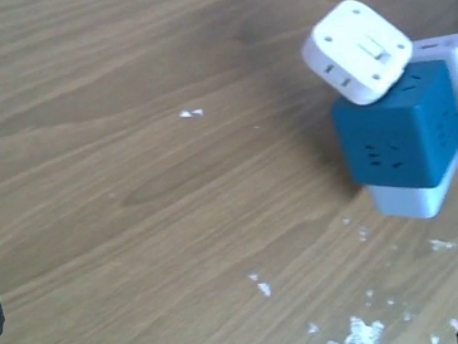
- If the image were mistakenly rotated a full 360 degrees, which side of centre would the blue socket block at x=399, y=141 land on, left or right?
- Right
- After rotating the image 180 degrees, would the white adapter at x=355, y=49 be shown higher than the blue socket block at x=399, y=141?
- No
